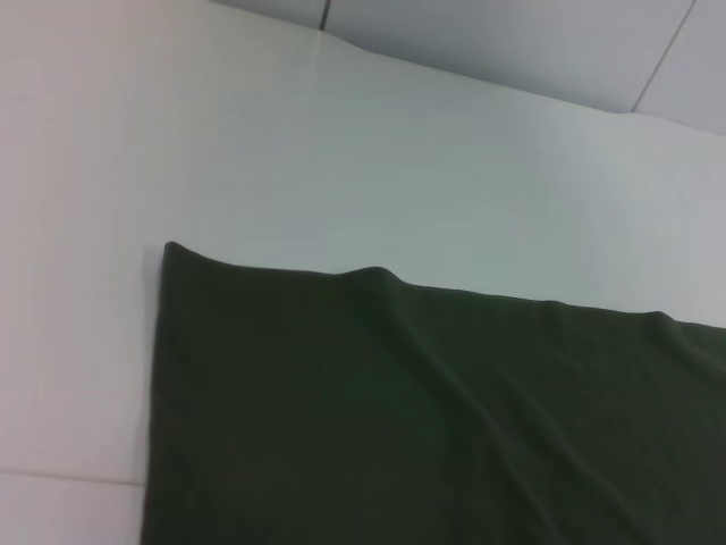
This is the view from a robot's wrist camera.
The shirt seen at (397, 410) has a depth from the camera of 37 cm.
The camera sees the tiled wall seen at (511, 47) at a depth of 77 cm.
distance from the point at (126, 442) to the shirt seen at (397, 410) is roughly 14 cm
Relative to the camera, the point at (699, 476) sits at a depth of 40 cm.
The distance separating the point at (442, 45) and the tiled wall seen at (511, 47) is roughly 8 cm.
